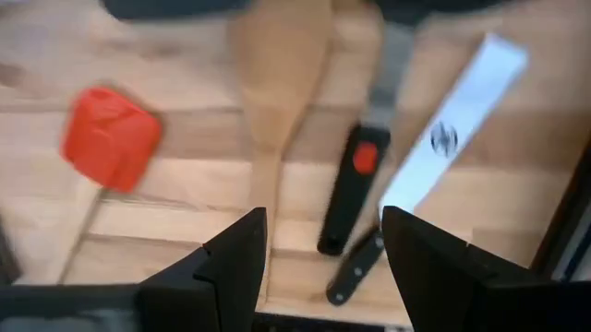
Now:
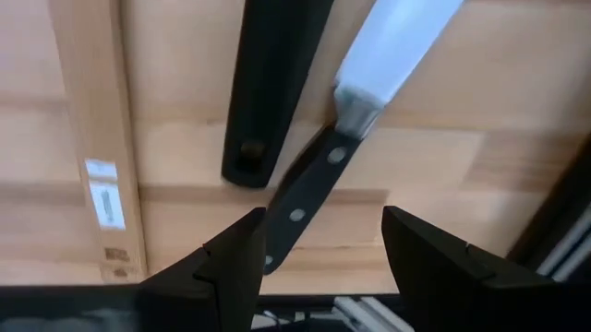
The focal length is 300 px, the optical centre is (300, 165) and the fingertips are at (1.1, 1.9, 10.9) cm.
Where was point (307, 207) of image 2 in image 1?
[363, 267]
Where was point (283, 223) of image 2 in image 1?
[351, 277]
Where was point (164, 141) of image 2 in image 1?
[289, 227]
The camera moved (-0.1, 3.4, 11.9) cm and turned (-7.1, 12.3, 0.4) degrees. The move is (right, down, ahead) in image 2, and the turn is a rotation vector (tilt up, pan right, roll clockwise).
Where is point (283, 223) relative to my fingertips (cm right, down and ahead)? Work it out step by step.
In image 1: (351, 277)
Lens distortion: small
With the camera's turn undone = (351, 277) rotated by (7.1, -12.3, -0.4) degrees = (286, 235)
Disparity in y = 235 - 223 = 12 px
Pixels from centre = 235 - 165 = 70 px
Depth = (focal length · move down - pixels from centre · move ahead) / disparity = (300 · 3.4 - 70 · 11.9) / 12 = (1020 - 833) / 12 = 187 / 12 = 15.6 cm
Right of the camera = (x - centre x) · depth / focal length = (283 - 300) · 15.6 / 300 = -0.9 cm
Down from the camera = (y - centre y) · depth / focal length = (223 - 165) · 15.6 / 300 = 3.0 cm
From the fingertips = (right, down, depth) - fingertips = (-0.9, 3.0, 15.6) - (1.1, 1.9, 10.9) = (-2.0, 1.1, 4.7) cm
Would the fingertips close on that exact spot? no
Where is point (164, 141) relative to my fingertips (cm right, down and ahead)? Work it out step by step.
In image 1: (289, 227)
Lens distortion: small
With the camera's turn undone = (289, 227) rotated by (7.1, -12.3, -0.4) degrees = (224, 191)
Disparity in x = 224 - 164 = 60 px
Pixels from centre = 224 - 300 = -76 px
Depth = (focal length · move right - pixels from centre · move ahead) / disparity = (300 · (-0.1) - (-76) · 11.9) / 60 = (-30 - (-904.4)) / 60 = 874.4 / 60 = 14.6 cm
Right of the camera = (x - centre x) · depth / focal length = (164 - 300) · 14.6 / 300 = -6.6 cm
Down from the camera = (y - centre y) · depth / focal length = (141 - 165) · 14.6 / 300 = -1.2 cm
From the fingertips = (right, down, depth) - fingertips = (-6.6, -1.2, 14.6) - (1.1, 1.9, 10.9) = (-7.7, -3.1, 3.7) cm
Would the fingertips close on that exact spot? no
